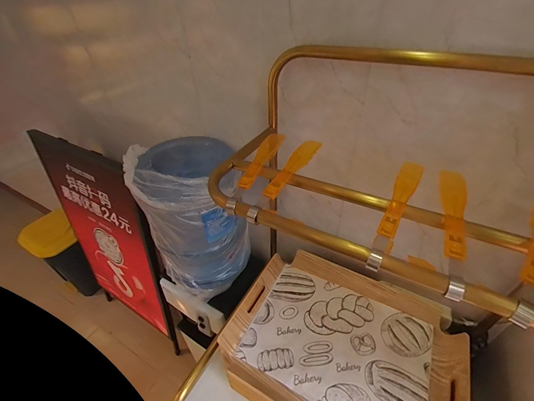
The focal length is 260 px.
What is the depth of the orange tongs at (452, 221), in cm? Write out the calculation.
Endpoints: (452, 171), (452, 258)
Physical size ~ 10.8 cm
Apparent size = 258 - 171 = 87 px
Distance from the camera = focal length * physical size / apparent size = 260 * 10.8 / 87 = 32.3 cm
